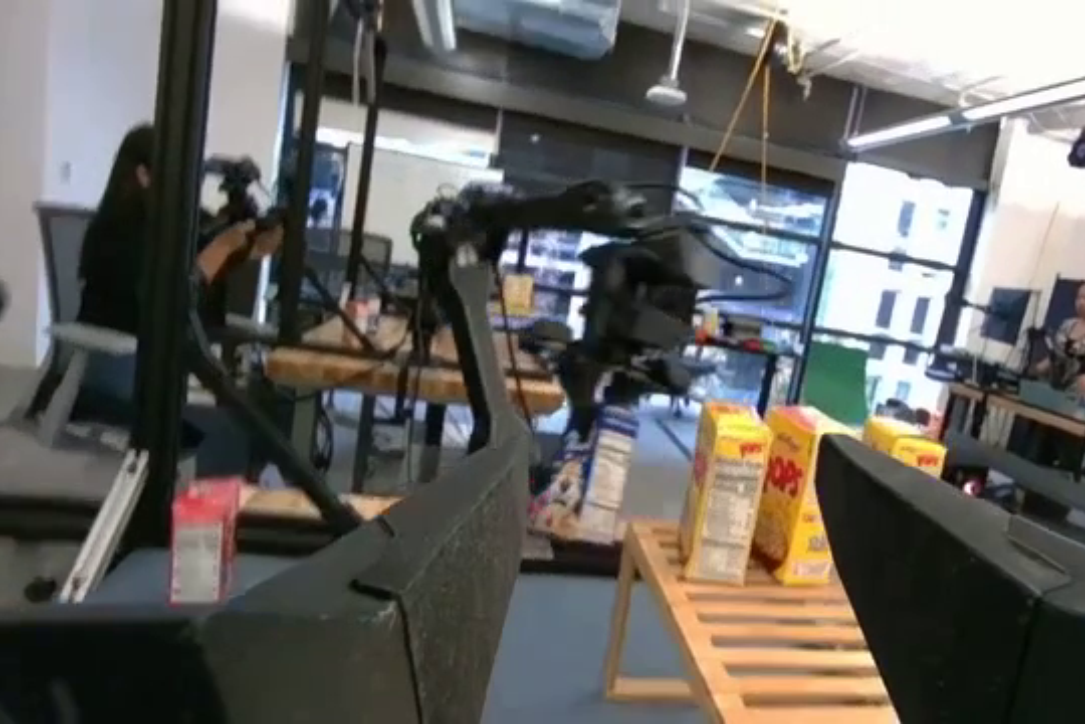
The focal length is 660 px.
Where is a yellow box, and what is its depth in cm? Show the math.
Pixel: (897, 435)
Edge pixels: (864, 424), (943, 458)
Apparent size = √((943 − 864)² + (458 − 424)²) = 86 px
Actual size ≈ 6.9 cm
Depth = focal length × actual size / apparent size = 660 × 6.9 / 86 = 53.0 cm
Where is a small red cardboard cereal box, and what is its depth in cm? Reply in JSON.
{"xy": [203, 509], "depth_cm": 56.5}
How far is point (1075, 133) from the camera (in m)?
4.464
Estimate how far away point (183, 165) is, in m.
0.630
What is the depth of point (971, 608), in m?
0.068
